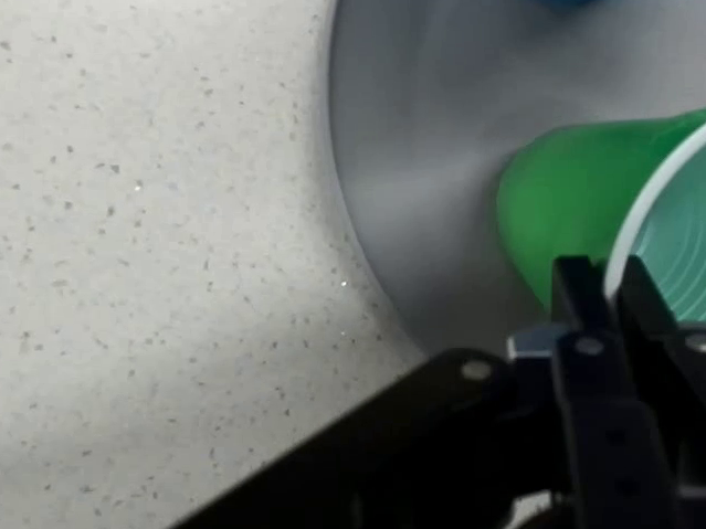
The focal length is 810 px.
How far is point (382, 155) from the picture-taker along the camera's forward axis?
276mm

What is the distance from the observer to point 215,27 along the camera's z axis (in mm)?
276

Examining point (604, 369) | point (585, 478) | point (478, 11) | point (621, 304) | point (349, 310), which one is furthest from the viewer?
point (349, 310)

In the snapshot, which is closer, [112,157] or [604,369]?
[604,369]

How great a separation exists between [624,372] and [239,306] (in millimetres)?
195

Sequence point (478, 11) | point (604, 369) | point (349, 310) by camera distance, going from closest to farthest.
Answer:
point (604, 369), point (478, 11), point (349, 310)

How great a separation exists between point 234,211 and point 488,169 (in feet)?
0.296

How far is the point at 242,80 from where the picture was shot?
0.915 feet

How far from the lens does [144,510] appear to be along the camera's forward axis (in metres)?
0.306

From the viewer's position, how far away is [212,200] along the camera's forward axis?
11.27 inches

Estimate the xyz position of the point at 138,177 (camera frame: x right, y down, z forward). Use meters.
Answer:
(-0.072, -0.030, 0.285)

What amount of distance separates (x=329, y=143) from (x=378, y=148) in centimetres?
1.8

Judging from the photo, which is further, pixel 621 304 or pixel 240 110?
pixel 240 110

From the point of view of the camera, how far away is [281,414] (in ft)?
0.985

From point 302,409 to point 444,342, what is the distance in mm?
58

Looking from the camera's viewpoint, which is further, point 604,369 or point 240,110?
point 240,110

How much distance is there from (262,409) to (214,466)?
0.089 feet

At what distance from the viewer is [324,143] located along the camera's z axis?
269 millimetres

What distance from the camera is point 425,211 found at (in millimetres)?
282

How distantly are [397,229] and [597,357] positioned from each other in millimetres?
164

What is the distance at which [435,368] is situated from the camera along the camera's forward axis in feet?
0.397

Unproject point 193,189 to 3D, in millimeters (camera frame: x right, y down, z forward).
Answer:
(-54, -26, 285)

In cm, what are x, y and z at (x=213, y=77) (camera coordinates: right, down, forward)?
(-4.7, -6.4, 27.9)
